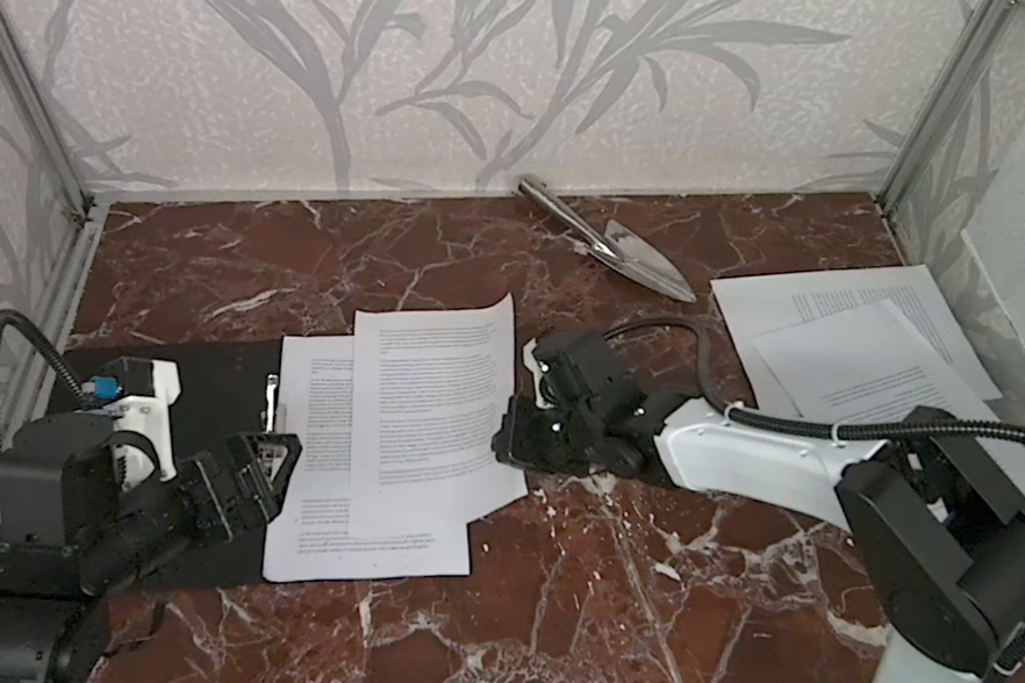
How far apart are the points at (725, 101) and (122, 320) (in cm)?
85.2
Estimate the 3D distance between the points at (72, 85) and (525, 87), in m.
0.597
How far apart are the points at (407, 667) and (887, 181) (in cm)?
95.8
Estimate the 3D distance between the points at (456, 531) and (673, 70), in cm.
64.9
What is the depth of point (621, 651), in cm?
84.7
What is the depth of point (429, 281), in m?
1.148
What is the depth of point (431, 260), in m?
1.169
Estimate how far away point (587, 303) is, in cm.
112.3
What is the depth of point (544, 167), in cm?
124.8
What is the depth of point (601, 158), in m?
1.236
